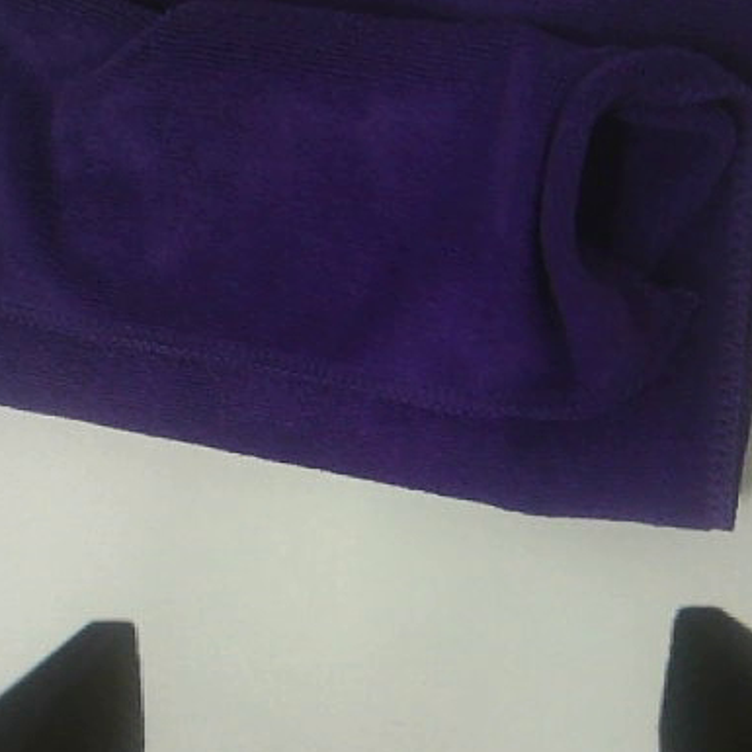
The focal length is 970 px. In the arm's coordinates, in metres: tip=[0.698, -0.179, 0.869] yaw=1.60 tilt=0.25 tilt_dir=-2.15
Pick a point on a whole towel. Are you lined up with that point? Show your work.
Whole towel: at (448, 247)
Where the gripper would land: (482, 465)
Gap right in the picture ≈ -0.010 m
Gap up in the picture ≈ 0.050 m
Picture right, in the arm's axes = (cos(yaw), sin(yaw)) = (cos(1.60), sin(1.60)) = (-0.029, 1.000)
Picture up, in the arm's axes = (-sin(yaw), cos(yaw)) = (-1.000, -0.029)
Move = gap right × picture right + gap up × picture up = -0.010 × (-0.029, 1.000) + 0.050 × (-1.000, -0.029) = (-0.050, -0.011) m
Target = tip + move = (0.698, -0.179) + (-0.050, -0.011) = (0.648, -0.190) m
Distance to move = √((-0.050)² + (-0.011)²) = 0.051 m
Lined up (within 0.02 m)? 0.051 ≥ 0.02, so no
